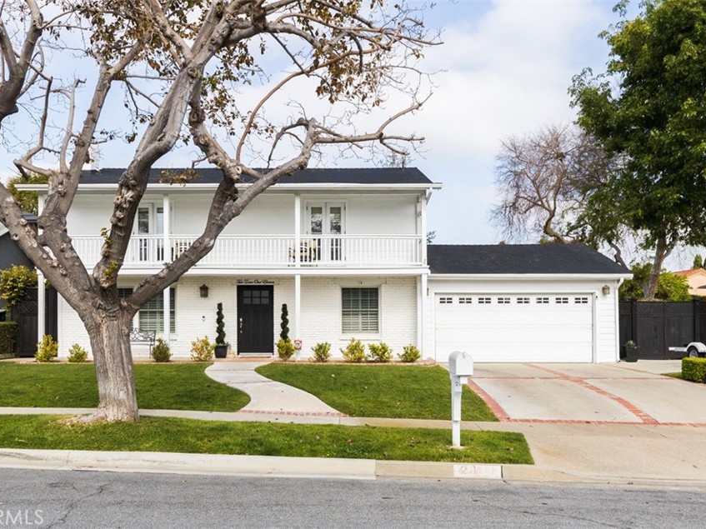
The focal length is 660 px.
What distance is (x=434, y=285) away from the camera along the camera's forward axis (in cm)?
2000

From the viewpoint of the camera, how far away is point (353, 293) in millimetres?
20094

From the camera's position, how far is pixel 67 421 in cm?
951

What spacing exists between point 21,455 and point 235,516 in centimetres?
377

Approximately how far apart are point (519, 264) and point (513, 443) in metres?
12.3

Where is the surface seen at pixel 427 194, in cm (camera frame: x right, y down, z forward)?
(214, -202, 1908)

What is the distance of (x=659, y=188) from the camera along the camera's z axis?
22634 mm

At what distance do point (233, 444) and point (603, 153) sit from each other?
90.7 feet

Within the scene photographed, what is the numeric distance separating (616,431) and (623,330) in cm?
1202

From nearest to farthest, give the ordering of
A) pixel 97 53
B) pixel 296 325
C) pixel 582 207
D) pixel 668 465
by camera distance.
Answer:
1. pixel 668 465
2. pixel 97 53
3. pixel 296 325
4. pixel 582 207

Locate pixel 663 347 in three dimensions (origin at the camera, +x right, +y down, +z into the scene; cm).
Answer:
(1009, 271, 2142)

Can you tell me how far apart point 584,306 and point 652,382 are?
527 centimetres

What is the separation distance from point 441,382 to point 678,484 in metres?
6.95

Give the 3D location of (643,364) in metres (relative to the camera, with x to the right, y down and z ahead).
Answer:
(8.65, 2.98, 19.64)

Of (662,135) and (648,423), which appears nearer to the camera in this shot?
(648,423)

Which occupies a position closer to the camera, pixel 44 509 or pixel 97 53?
pixel 44 509

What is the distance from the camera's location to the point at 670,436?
990cm

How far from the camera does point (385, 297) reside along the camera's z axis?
19921mm

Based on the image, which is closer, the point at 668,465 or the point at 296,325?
the point at 668,465

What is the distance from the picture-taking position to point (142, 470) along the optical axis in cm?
785

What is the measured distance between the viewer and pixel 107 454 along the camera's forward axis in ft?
26.6

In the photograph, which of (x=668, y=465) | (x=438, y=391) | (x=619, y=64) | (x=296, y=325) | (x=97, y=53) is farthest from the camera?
(x=619, y=64)

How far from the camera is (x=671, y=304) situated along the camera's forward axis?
851 inches
